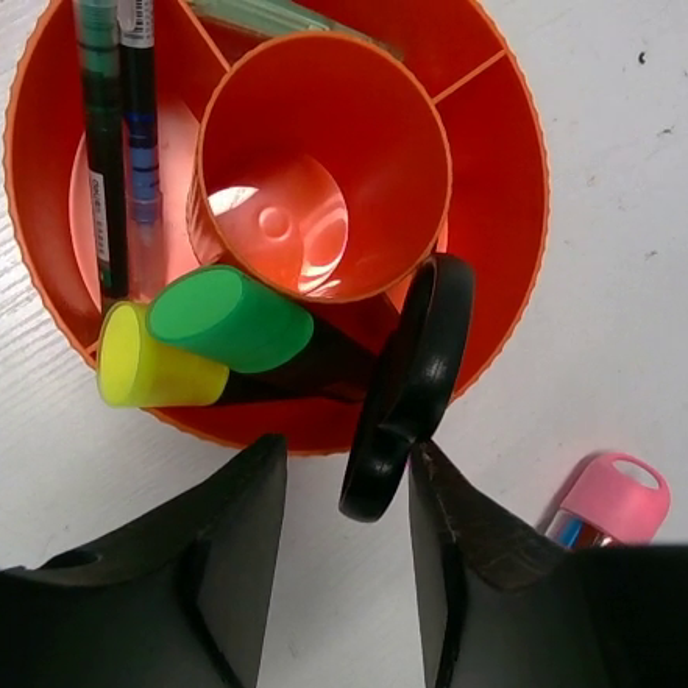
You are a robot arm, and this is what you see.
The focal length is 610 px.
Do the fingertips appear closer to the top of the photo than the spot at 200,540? Yes.
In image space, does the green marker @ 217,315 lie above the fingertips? Yes.
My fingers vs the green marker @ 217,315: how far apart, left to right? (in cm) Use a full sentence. The side-to-side move that centers the gripper on the green marker @ 217,315 is 2.7 cm left.
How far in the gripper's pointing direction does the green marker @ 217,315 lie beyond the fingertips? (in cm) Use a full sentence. Along where the gripper points, the separation between its tips and the green marker @ 217,315 is 1.2 cm.
